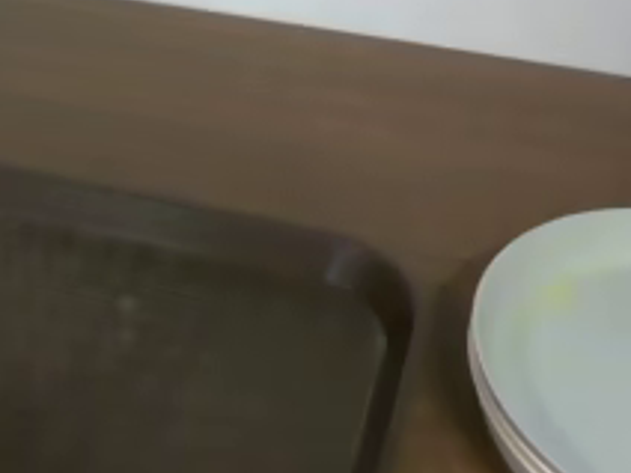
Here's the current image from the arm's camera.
Of the spot at pixel 171,197 and the spot at pixel 227,322, which has the smaller depth? Answer: the spot at pixel 227,322
How far off is the spot at pixel 72,203 from whoever took this picture in cm? Answer: 41.8 centimetres
If you stretched a string from the spot at pixel 171,370 straight to the spot at pixel 87,138, how long would it be in cm? Answer: 17.1 centimetres
How far into the scene is the spot at pixel 171,370, counting from the camera in cm? Answer: 35.3 centimetres
Which one is less deep in the scene, the spot at pixel 465,197 or the spot at pixel 593,346? Answer: the spot at pixel 593,346
How far off is the spot at pixel 87,138 from whoever took this picture in cm? Answer: 48.1 centimetres
Compute the norm of the vector from the spot at pixel 171,197 to the spot at pixel 465,197. Use cm. Answer: 13.9 centimetres
